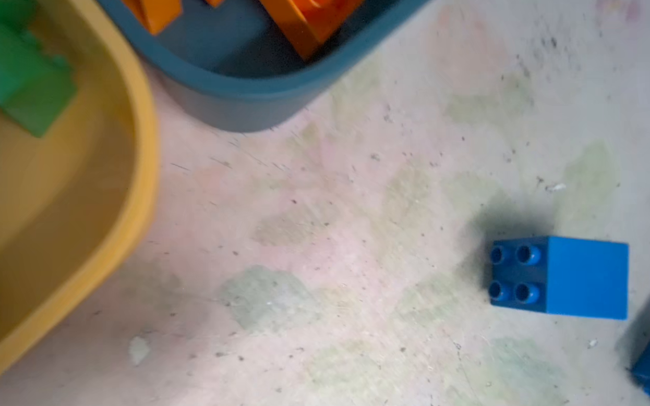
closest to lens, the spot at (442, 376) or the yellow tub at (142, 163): The yellow tub at (142, 163).
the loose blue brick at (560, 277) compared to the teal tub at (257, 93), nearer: The teal tub.
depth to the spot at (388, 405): 17 cm.
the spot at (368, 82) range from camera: 19 cm.
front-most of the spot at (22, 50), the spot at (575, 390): The spot at (22, 50).
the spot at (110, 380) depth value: 14 cm.
